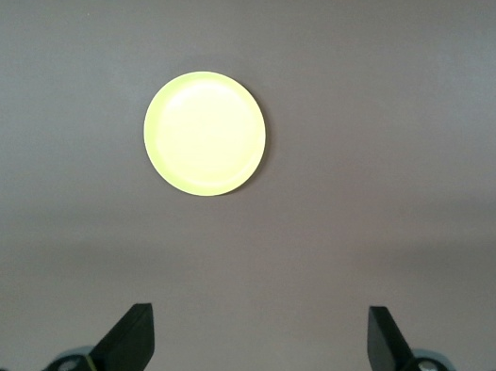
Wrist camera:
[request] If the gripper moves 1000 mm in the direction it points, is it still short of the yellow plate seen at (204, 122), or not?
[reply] Nope
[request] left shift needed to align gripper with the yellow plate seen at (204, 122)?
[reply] Yep
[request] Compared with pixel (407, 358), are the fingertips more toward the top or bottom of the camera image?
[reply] Top
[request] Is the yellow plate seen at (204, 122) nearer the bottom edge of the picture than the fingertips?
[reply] Nope
